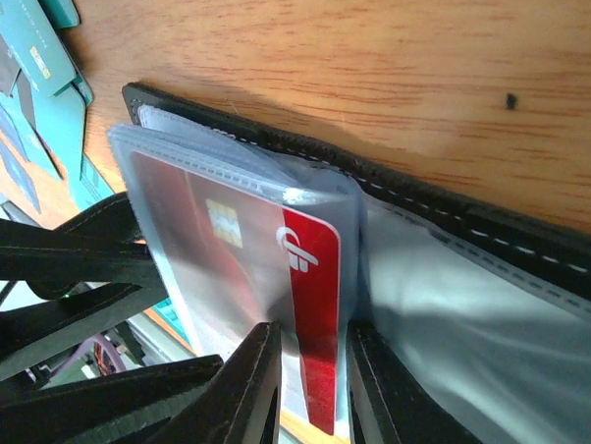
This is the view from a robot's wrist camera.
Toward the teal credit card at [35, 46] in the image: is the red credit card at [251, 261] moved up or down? up
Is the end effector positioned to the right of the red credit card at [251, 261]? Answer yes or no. yes
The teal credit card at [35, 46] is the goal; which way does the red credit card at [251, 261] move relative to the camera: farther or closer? farther
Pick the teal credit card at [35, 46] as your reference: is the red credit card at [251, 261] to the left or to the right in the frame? right
